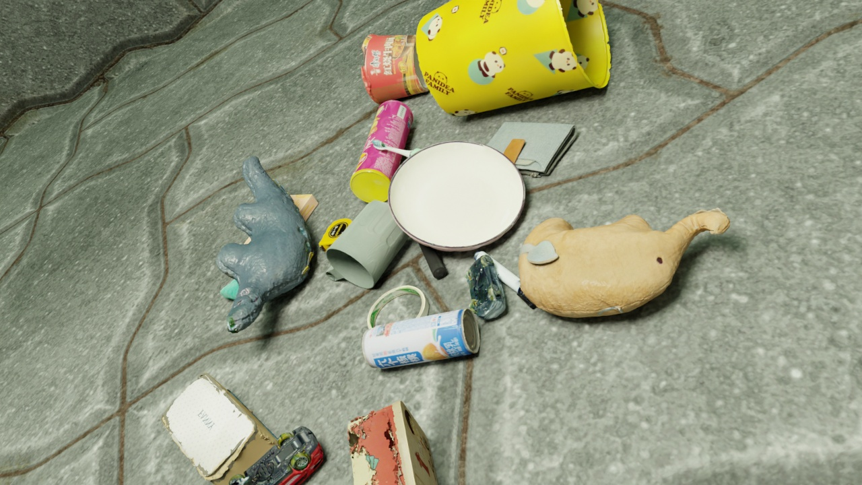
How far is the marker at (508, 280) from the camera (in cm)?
77.6
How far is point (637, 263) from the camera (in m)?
0.636
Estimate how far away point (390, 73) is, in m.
1.177
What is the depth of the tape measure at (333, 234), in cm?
98.8
